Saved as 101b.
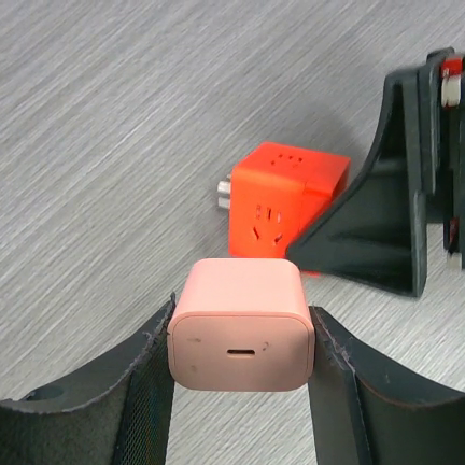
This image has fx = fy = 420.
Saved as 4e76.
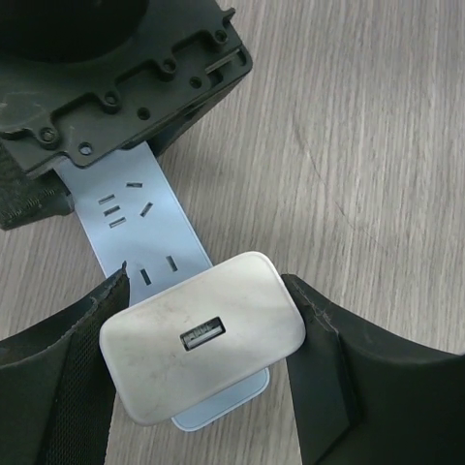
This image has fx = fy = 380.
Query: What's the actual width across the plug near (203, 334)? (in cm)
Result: 2.9
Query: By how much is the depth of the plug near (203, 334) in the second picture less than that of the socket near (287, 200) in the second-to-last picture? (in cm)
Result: 13.7
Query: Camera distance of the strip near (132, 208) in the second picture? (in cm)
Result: 17.4
